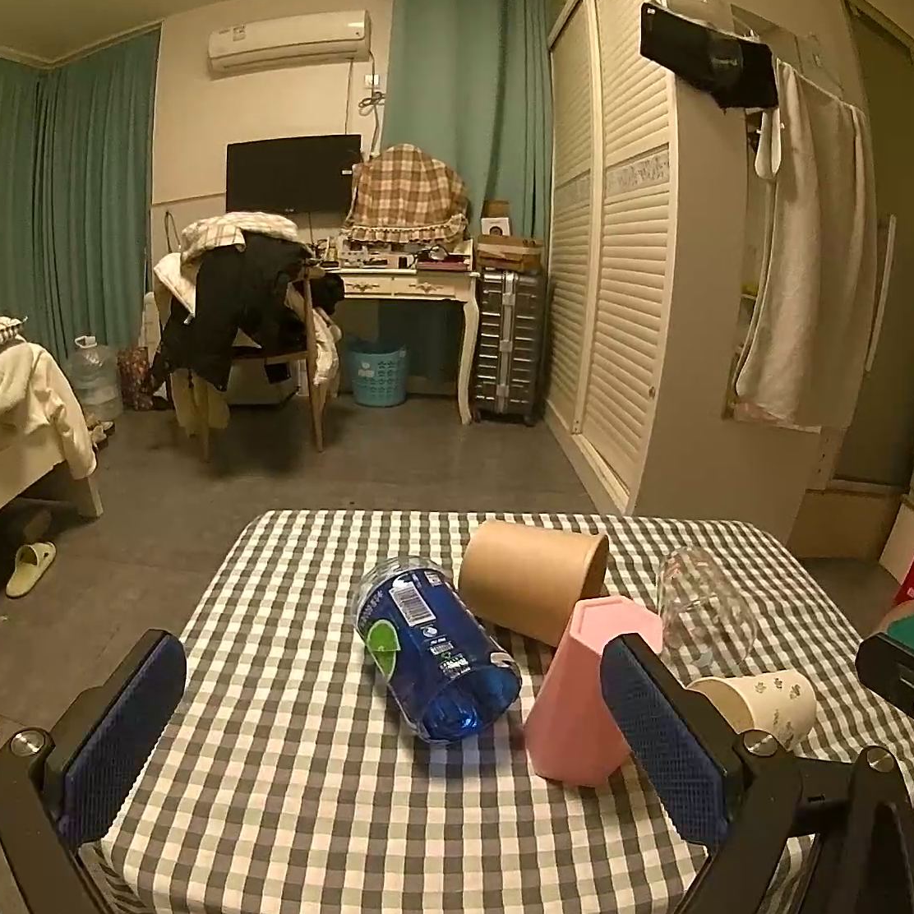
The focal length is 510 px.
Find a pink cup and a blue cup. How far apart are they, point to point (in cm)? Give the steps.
Pink cup: at (584, 694), depth ≈ 21.5 cm
Blue cup: at (436, 657), depth ≈ 25.6 cm
Difference across the image ≈ 6.9 cm
Depth difference = 25.6 − 21.5 = 4.1 cm
Distance = √(difference across the image² + depth difference²) = √(6.9² + 4.1²) = 8.0 cm
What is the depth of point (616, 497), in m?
1.44
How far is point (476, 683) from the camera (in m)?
0.25
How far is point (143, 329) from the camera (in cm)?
275.1
